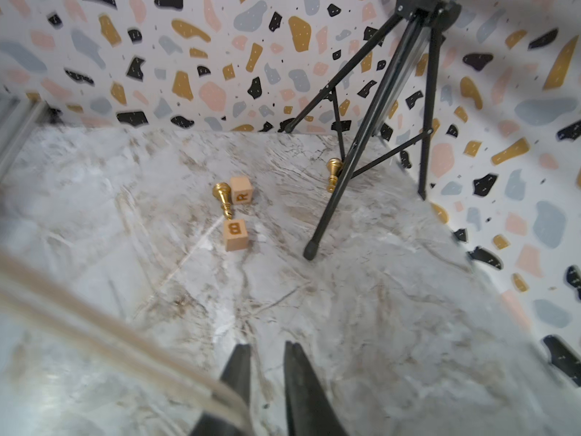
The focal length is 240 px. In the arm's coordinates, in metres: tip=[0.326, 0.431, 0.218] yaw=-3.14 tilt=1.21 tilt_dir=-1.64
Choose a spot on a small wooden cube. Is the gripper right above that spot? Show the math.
Small wooden cube: pixel (234, 226)
Spot straight below the gripper: (230, 415)
Error right in the image ≈ -0.020 m
Error up in the image ≈ 0.189 m
Image right, in the arm's axes = (cos(yaw), sin(yaw)) = (cos(-3.14), sin(-3.14)) = (-1.000, -0.002)
Image up, in the arm's axes = (-sin(yaw), cos(yaw)) = (0.002, -1.000)
Move = error right · image right + error up · image up = -0.020 · (-1.000, -0.002) + 0.189 · (0.002, -1.000) = (0.020, -0.189) m
Goal = tip + move = (0.326, 0.431) + (0.020, -0.189) = (0.346, 0.242) m
Length of the move = √(0.020² + (-0.189)²) = 0.190 m
Lined up (within 0.02 m)? 0.190 ≥ 0.02, so no
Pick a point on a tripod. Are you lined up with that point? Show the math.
Tripod: pixel (430, 15)
Spot straight below the gripper: (230, 415)
Error right in the image ≈ 0.170 m
Error up in the image ≈ 0.322 m
Image right, in the arm's axes = (cos(yaw), sin(yaw)) = (cos(-3.14), sin(-3.14)) = (-1.000, -0.002)
Image up, in the arm's axes = (-sin(yaw), cos(yaw)) = (0.002, -1.000)
Move = error right · image right + error up · image up = 0.170 · (-1.000, -0.002) + 0.322 · (0.002, -1.000) = (-0.169, -0.322) m
Goal = tip + move = (0.326, 0.431) + (-0.169, -0.322) = (0.157, 0.109) m
Length of the move = √((-0.169)² + (-0.322)²) = 0.364 m
Lined up (within 0.02 m)? 0.364 ≥ 0.02, so no
